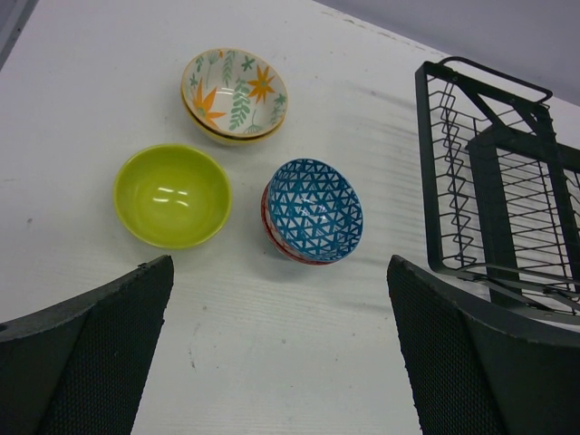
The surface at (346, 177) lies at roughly 19 inches from the camera.
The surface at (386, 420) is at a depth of 15 inches.
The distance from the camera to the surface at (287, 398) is 14 inches.
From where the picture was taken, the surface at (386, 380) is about 16 inches away.
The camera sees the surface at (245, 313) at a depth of 15 inches.
